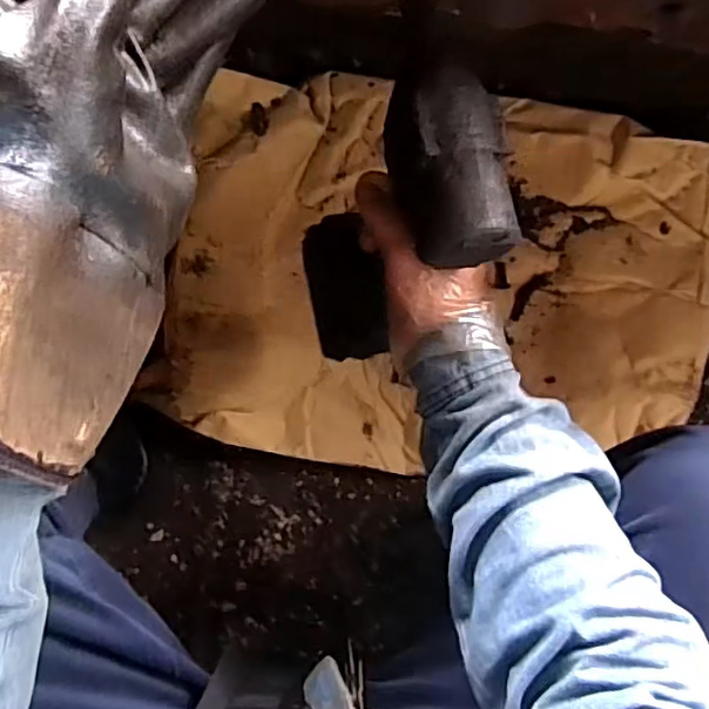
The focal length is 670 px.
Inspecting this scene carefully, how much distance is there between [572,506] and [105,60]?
0.315 m

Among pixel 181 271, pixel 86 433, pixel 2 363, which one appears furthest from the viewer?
pixel 181 271

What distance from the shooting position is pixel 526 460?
37.9 cm

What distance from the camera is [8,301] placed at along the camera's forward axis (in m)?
0.197

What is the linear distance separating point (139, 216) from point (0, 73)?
6.1 centimetres

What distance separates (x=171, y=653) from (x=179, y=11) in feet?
1.173

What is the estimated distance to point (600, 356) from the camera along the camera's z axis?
2.501 feet

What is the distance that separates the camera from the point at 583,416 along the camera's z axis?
75.2 cm

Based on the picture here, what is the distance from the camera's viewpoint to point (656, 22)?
1.444ft

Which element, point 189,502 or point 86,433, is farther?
point 189,502

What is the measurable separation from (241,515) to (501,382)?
45.0 cm

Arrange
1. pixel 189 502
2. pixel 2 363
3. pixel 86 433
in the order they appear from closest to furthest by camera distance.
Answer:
1. pixel 2 363
2. pixel 86 433
3. pixel 189 502

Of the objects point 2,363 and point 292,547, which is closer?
point 2,363

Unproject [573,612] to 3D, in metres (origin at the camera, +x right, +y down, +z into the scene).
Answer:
(0.112, 0.131, 0.343)

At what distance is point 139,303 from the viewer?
259 mm

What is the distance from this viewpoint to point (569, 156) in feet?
2.466

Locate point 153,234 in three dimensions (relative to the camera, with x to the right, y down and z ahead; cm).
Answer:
(-7.7, -4.6, 25.6)

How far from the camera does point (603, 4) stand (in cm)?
42.8

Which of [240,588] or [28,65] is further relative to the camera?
[240,588]

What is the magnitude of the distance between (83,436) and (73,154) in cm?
10.4

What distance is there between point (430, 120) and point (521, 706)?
1.027 ft

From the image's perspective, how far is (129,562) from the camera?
2.435 ft

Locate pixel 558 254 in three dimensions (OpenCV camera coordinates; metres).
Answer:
(0.234, -0.115, 0.772)
